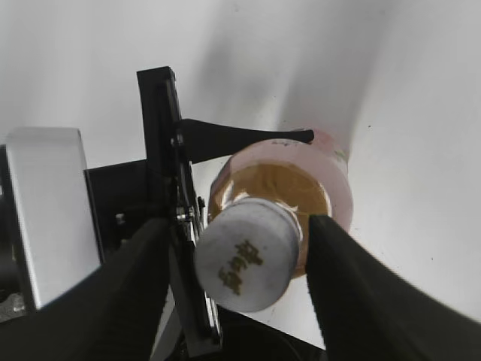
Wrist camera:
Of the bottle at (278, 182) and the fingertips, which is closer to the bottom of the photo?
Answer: the fingertips
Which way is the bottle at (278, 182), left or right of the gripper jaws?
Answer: right
